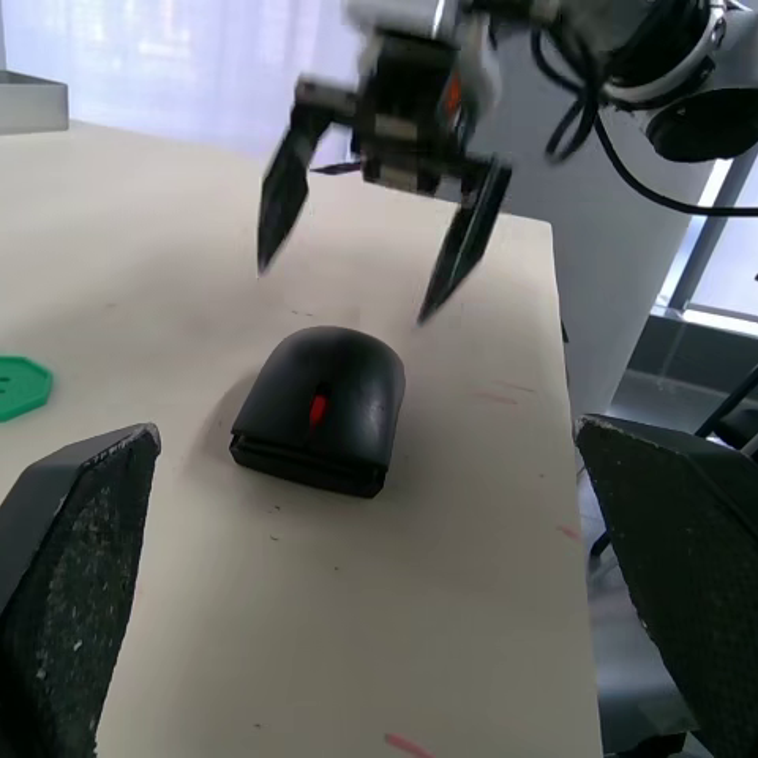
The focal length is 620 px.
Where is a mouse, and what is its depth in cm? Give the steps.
Position in the image: (315, 425)
Endpoints: (253, 387), (394, 424)
Size in the image = √((394 − 253)² + (424 − 387)²) = 146 px
Real size ≈ 5.9 cm
Distance from the camera = focal length × real size / size in the image = 620 × 5.9 / 146 = 25.1 cm
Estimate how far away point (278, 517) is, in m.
0.214
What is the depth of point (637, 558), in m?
0.085
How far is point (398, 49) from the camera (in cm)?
23.5
